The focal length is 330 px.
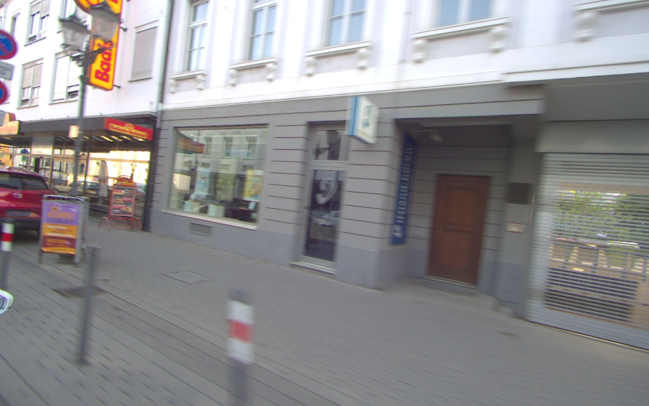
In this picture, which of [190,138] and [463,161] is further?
[190,138]

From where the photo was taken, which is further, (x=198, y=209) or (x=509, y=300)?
(x=198, y=209)

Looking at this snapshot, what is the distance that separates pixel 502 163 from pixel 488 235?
1573mm

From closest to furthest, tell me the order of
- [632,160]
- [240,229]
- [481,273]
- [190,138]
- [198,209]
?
[632,160]
[481,273]
[240,229]
[198,209]
[190,138]

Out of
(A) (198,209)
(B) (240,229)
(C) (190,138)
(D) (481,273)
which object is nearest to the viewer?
(D) (481,273)

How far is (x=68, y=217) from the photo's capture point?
5.79 meters

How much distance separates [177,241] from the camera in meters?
9.97

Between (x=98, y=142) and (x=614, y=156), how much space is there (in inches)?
648

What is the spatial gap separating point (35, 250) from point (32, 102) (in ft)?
50.0

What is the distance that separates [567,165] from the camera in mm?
6690

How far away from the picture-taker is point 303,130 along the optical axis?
7762 mm

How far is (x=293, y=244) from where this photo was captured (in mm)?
7755

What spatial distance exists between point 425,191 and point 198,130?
6722 millimetres

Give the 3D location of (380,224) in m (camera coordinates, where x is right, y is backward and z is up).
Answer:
(1.09, -6.64, -0.23)

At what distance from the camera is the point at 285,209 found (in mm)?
7909

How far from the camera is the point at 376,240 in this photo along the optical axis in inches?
263

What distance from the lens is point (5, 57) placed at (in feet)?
15.7

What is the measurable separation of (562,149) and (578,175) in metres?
0.56

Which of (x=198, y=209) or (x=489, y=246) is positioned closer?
(x=489, y=246)

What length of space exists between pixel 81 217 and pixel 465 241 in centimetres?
780

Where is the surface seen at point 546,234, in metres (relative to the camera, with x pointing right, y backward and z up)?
(4.49, -6.79, -0.44)

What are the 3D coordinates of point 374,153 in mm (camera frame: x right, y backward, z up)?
(989, -6772, 1147)

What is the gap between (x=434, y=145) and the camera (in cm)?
815
